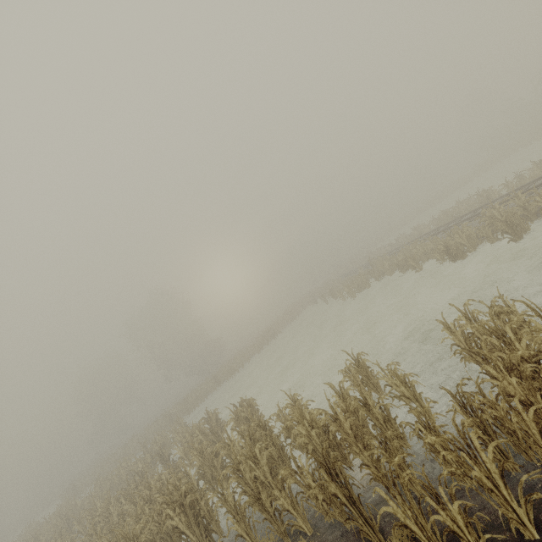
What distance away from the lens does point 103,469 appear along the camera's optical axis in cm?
2894

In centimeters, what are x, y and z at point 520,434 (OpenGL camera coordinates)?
(327, -215, -355)

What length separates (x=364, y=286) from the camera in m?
24.6

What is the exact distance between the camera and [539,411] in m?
3.99

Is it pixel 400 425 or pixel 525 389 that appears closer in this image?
pixel 525 389

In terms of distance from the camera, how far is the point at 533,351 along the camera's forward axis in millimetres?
3971

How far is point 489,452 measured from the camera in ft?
11.4

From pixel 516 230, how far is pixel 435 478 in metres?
11.5

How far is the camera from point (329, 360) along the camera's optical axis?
614 inches

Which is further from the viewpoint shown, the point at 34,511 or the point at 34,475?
the point at 34,475

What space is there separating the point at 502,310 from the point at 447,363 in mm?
2740

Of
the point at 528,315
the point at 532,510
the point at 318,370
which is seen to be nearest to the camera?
the point at 532,510

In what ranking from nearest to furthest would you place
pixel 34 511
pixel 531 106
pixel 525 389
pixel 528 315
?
pixel 525 389
pixel 528 315
pixel 531 106
pixel 34 511

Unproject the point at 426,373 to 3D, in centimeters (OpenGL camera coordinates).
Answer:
(470, -311, -820)

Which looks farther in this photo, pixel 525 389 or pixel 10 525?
pixel 10 525
